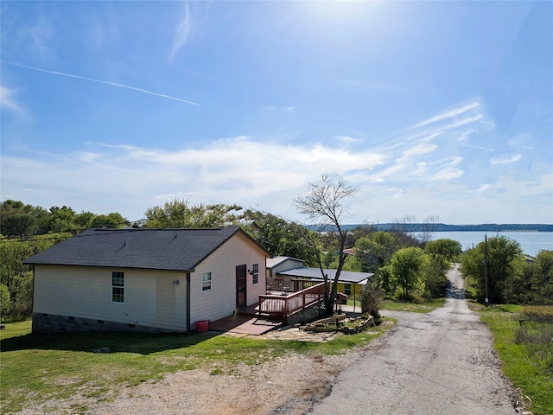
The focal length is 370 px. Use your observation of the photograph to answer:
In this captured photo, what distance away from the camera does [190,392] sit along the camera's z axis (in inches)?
306

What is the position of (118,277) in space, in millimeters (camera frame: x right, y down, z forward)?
(-7108, 3174, 16469)

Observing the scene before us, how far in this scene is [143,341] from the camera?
1377 centimetres

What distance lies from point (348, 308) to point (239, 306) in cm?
777

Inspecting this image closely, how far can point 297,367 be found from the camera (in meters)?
9.60

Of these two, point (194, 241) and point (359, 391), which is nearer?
point (359, 391)

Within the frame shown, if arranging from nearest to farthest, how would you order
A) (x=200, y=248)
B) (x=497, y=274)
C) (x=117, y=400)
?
1. (x=117, y=400)
2. (x=200, y=248)
3. (x=497, y=274)

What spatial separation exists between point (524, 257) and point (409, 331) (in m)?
45.2

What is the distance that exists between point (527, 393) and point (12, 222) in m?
73.5

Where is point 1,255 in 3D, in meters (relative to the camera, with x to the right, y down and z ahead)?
(-20.09, 3.50, 26.67)

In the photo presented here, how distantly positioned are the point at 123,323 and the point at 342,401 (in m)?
12.1

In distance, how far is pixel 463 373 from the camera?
9.36m

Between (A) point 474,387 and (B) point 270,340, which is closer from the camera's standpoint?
(A) point 474,387

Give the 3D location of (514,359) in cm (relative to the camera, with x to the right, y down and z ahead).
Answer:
(682, 434, 1047)

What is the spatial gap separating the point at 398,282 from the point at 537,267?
64.2ft

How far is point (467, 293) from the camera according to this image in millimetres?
59094

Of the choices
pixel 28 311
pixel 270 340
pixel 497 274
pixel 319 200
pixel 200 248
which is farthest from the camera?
pixel 497 274

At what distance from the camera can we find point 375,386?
831 centimetres

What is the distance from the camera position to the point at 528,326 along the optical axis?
14.2 metres

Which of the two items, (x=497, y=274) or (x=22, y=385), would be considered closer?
(x=22, y=385)

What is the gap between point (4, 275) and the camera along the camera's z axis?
26.6 meters

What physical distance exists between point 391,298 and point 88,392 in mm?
39418

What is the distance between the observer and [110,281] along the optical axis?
16.7 m
